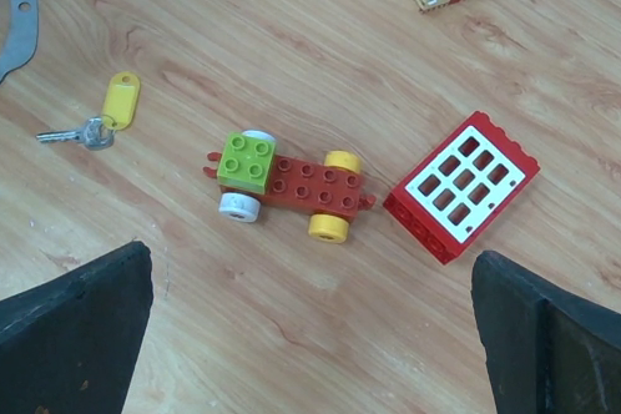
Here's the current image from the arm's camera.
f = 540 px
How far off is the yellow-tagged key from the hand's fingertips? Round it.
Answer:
31 centimeters.
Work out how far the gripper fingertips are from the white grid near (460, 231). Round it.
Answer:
23 centimeters.
